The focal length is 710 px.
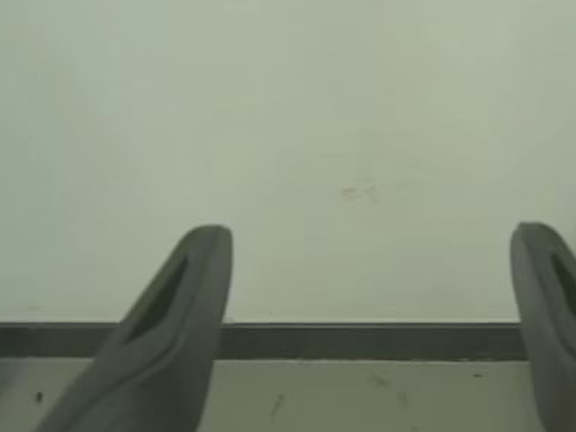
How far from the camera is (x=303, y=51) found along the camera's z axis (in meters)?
0.55

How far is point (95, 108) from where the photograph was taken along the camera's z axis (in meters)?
0.62

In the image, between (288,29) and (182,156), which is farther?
(182,156)

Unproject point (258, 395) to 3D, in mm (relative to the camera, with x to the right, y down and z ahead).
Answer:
(-28, 182, 722)

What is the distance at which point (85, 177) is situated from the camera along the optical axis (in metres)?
0.67

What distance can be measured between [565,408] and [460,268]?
22.50 inches

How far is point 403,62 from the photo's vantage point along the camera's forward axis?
0.53 m

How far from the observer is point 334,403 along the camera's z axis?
69.3cm

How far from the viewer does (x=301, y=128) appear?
588 millimetres

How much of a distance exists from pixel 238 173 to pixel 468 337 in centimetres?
27.6

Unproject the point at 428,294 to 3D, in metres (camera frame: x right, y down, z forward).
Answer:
(0.135, 0.075, 0.665)

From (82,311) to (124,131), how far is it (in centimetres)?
24.5

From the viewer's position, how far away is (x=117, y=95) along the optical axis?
613 mm

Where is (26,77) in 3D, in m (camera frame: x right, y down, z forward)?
(-0.215, -0.116, 0.624)

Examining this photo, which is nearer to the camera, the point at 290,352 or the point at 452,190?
the point at 452,190

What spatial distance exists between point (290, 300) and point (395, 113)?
9.43 inches

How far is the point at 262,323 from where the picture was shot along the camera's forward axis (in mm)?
736

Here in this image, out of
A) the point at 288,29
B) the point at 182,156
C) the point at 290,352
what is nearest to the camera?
the point at 288,29

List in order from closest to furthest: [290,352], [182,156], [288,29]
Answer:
[288,29] → [182,156] → [290,352]

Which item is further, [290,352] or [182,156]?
[290,352]

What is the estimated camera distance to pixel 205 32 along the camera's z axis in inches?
22.03

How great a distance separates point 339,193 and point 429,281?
12.5cm

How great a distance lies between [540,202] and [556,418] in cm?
52.4
